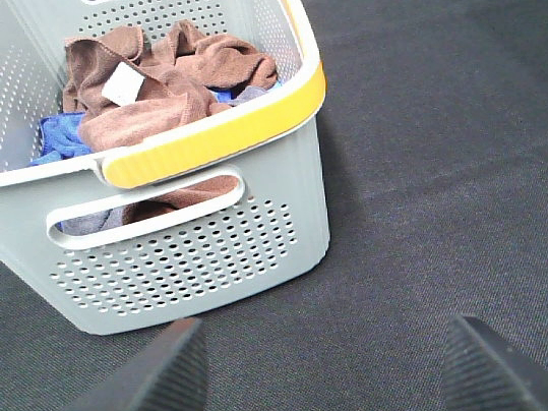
The way the grey basket near 203,253 must go, vertically in the frame, to land at the brown towel near 178,91 is up.
In this shot, the vertical image direction of the small white tag near 123,83 with respect to the grey basket near 203,253 is up.
to get centred horizontally in the frame, the brown towel near 178,91 needs to go right.
